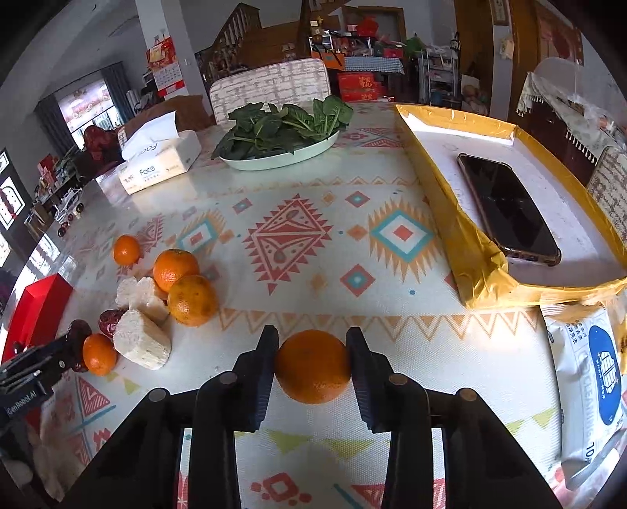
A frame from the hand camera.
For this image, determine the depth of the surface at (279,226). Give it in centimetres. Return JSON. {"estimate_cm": 20}
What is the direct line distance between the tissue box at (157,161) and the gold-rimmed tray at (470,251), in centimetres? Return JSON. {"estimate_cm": 41}
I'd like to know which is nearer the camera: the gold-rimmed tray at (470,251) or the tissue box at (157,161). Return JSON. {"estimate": "gold-rimmed tray"}
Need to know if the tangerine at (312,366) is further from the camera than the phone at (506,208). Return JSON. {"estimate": false}
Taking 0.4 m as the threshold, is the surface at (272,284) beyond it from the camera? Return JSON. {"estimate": false}
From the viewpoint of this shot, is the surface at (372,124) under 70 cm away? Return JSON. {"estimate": true}
